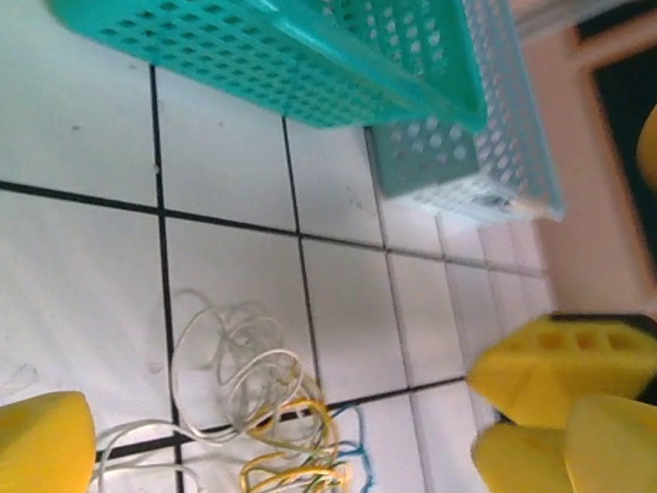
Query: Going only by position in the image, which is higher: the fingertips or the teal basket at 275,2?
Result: the teal basket at 275,2
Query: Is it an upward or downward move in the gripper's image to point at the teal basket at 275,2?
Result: up
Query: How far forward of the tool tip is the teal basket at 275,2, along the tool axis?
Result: about 5.3 in
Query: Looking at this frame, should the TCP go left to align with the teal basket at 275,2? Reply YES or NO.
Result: YES
